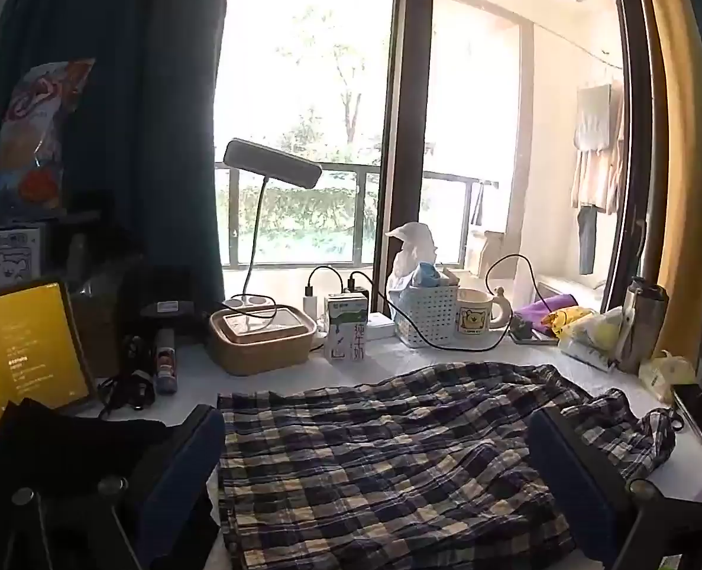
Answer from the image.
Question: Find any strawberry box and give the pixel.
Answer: I don't see any strawberry box in this image.

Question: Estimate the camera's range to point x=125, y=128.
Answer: I'd say 0.497 m.

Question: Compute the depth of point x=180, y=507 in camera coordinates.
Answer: 0.072 m, roughly.

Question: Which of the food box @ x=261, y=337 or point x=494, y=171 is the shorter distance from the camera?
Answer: That would be the food box @ x=261, y=337.

